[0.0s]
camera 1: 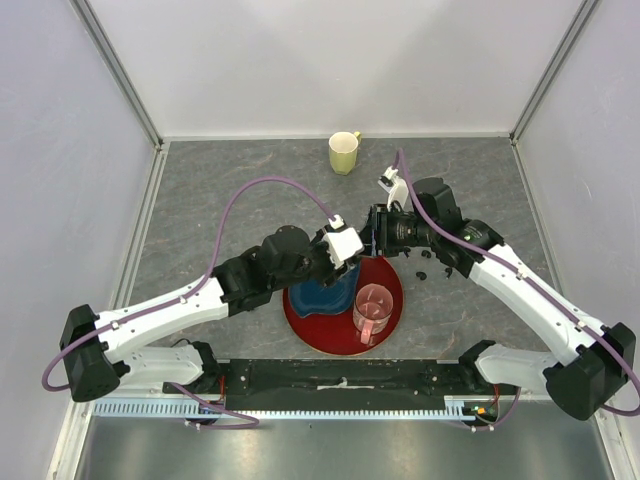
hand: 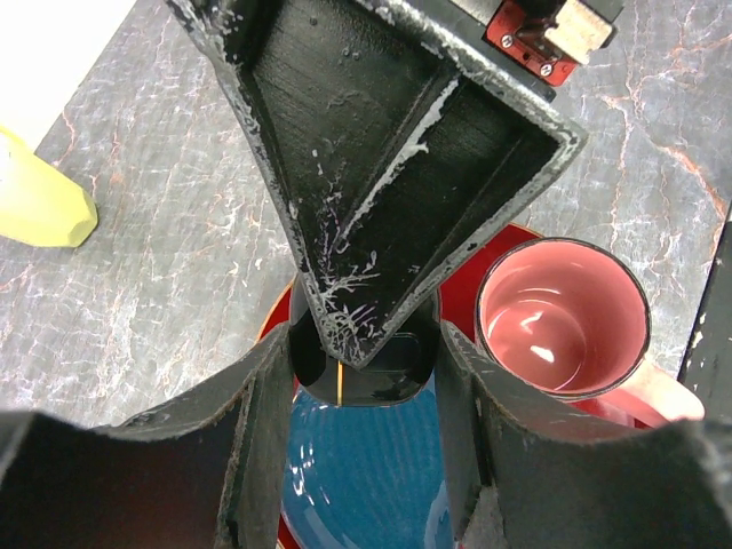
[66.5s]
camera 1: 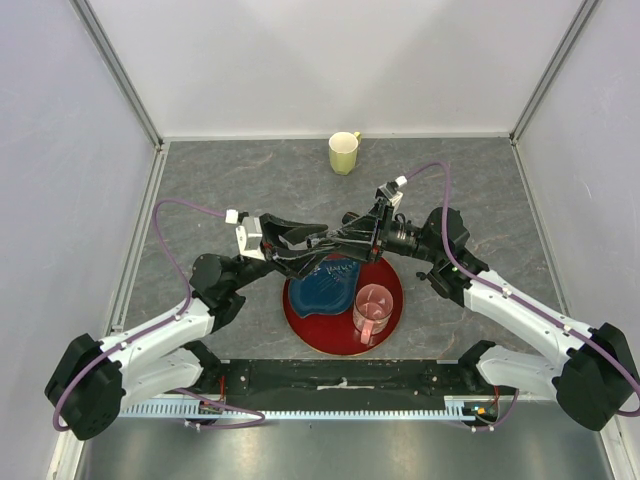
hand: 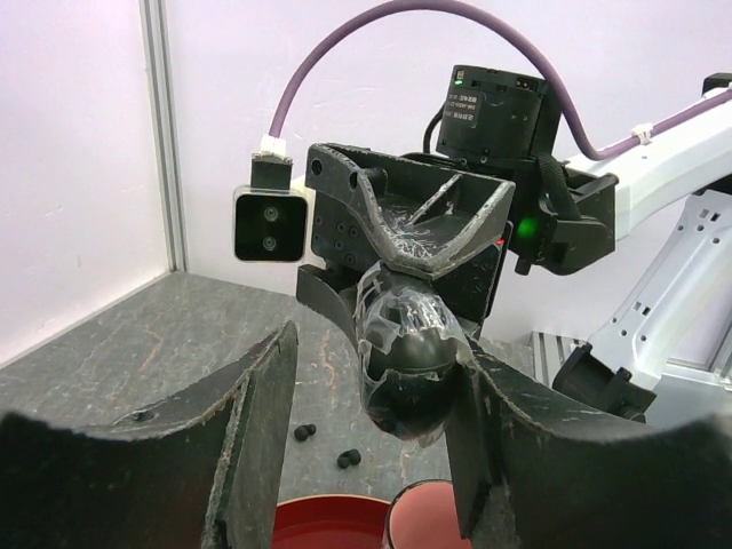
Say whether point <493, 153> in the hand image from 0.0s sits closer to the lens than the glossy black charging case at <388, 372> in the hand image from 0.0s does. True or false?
True
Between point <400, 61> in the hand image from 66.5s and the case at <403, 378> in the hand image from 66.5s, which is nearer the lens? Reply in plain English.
It looks like the case at <403, 378> in the hand image from 66.5s is nearer.
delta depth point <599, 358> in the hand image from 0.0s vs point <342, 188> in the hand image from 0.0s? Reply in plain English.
by 191 mm
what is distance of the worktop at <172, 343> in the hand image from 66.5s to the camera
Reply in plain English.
I'd estimate 682 mm.
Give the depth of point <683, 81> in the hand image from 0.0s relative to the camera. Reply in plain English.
Its depth is about 384 mm.
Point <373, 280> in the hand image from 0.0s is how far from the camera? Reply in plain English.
Depth: 105 mm.
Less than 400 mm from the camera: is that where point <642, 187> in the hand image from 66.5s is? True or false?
True
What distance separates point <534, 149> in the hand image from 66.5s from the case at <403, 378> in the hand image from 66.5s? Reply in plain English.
Roughly 225 mm in a straight line.
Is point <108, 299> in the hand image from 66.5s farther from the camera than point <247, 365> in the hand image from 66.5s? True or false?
True
